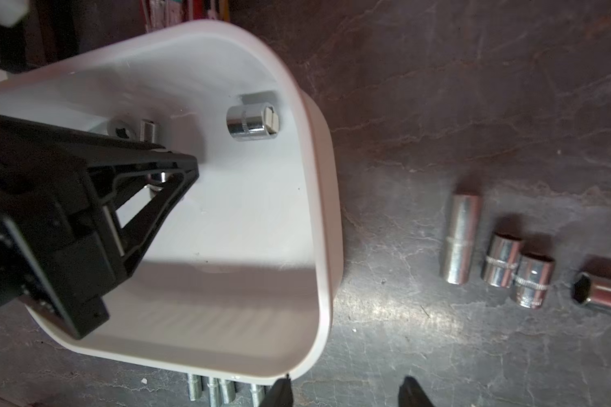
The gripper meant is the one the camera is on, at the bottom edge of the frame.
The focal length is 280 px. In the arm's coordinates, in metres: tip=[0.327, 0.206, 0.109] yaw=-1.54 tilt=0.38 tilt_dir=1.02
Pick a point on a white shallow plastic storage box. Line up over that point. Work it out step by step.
White shallow plastic storage box: pixel (222, 307)
Going straight down, the gripper lands at: (388, 283)
Gap right in the image ~ -0.128 m
Gap up in the image ~ -0.031 m
Image right, in the arm's axes = (cos(yaw), sin(yaw)) = (cos(-1.54), sin(-1.54)) = (0.031, -1.000)
Image up, in the arm's axes = (-sin(yaw), cos(yaw)) = (1.000, 0.031)
Move = gap right * image right + gap up * image up = -0.128 * (0.031, -1.000) + (-0.031) * (1.000, 0.031) = (-0.035, 0.127) m
Goal = tip + move = (0.327, 0.206) + (-0.035, 0.127) = (0.292, 0.333) m
Length of the move = sqrt((-0.035)**2 + 0.127**2) = 0.132 m
Lined up before the move (within 0.02 m)? 0.132 >= 0.02, so no
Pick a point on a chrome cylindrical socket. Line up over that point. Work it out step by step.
Chrome cylindrical socket: pixel (502, 258)
Going straight down, the gripper lands at: (388, 283)
Gap right in the image ~ 0.062 m
Gap up in the image ~ 0.028 m
Image right, in the arm's axes = (cos(yaw), sin(yaw)) = (cos(-1.54), sin(-1.54)) = (0.031, -1.000)
Image up, in the arm's axes = (-sin(yaw), cos(yaw)) = (1.000, 0.031)
Move = gap right * image right + gap up * image up = 0.062 * (0.031, -1.000) + 0.028 * (1.000, 0.031) = (0.030, -0.061) m
Goal = tip + move = (0.327, 0.206) + (0.030, -0.061) = (0.357, 0.145) m
Length of the move = sqrt(0.030**2 + (-0.061)**2) = 0.068 m
Lined up before the move (within 0.02 m)? 0.068 >= 0.02, so no
